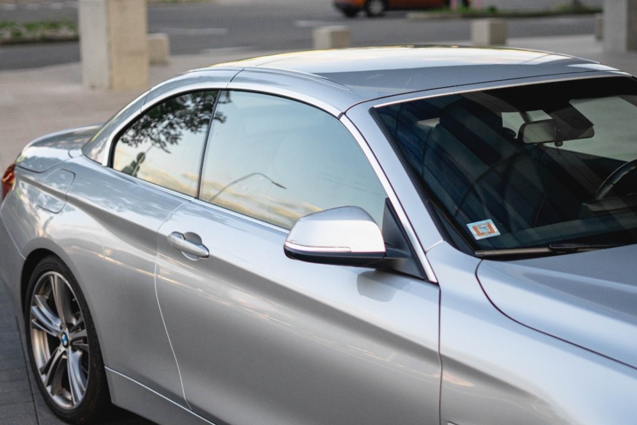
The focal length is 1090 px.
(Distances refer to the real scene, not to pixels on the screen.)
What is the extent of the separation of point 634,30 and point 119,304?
1757cm

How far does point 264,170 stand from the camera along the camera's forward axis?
3760 mm

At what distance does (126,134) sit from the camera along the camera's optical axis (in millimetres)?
4613

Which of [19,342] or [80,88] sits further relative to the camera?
[80,88]

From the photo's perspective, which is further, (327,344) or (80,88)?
(80,88)

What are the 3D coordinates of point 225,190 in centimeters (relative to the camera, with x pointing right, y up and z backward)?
(-33, 8, -388)

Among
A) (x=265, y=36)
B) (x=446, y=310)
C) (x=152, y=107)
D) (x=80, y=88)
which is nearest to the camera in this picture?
(x=446, y=310)

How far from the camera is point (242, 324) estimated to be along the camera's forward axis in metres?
3.49

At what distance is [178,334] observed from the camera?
3801 mm

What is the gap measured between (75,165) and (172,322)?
4.15ft

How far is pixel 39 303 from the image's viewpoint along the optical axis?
4775 mm

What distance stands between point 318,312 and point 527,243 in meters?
0.64

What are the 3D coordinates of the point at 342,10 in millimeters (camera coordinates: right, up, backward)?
(819, 6801, -36683)

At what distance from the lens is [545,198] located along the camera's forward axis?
3.29m

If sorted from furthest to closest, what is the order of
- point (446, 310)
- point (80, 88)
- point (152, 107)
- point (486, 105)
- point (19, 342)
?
1. point (80, 88)
2. point (19, 342)
3. point (152, 107)
4. point (486, 105)
5. point (446, 310)

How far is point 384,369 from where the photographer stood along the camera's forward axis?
2980 mm

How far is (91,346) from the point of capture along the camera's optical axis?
436 cm

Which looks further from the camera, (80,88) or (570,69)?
(80,88)

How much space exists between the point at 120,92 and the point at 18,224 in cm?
1227

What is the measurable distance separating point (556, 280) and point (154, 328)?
1647mm

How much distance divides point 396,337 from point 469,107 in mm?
924

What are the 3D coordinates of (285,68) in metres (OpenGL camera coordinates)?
(-0.12, 0.53, -4.02)

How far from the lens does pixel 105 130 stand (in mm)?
4761
